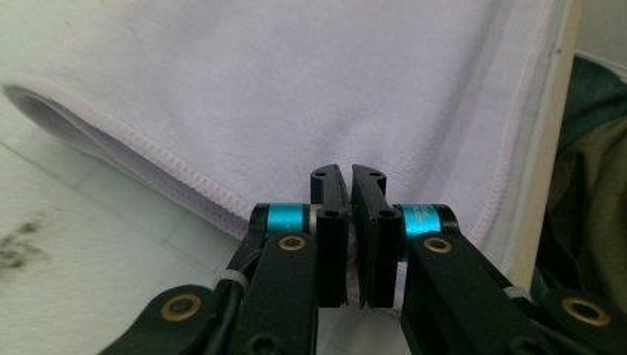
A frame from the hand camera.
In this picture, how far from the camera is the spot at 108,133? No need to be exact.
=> Around 10 cm
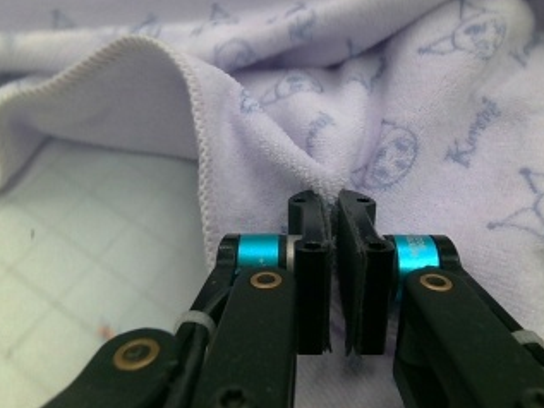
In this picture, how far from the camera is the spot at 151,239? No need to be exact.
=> Around 15 cm
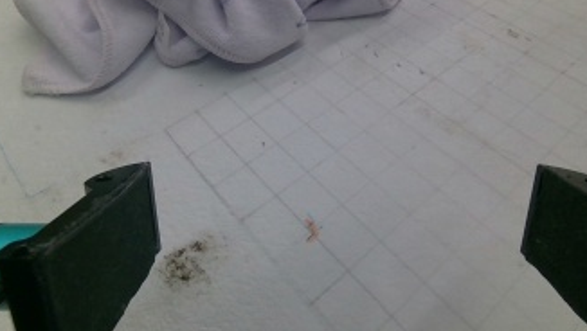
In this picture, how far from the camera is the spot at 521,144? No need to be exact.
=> Around 19 cm
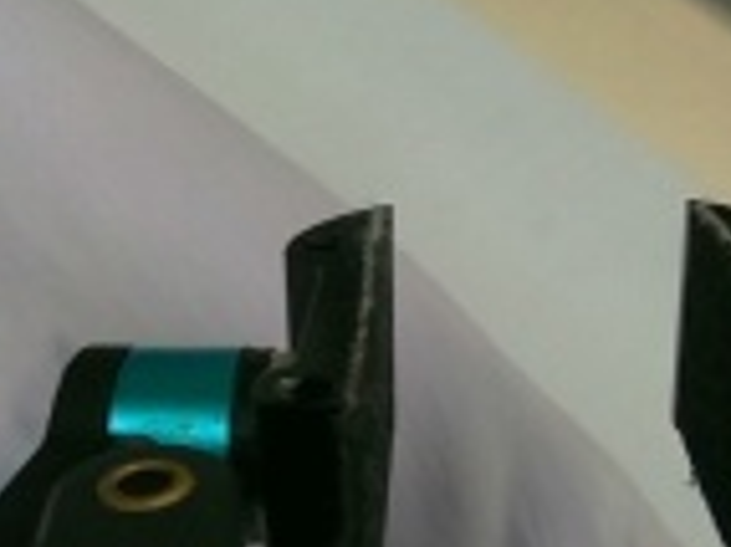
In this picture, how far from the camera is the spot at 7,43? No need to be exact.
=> Around 30 cm
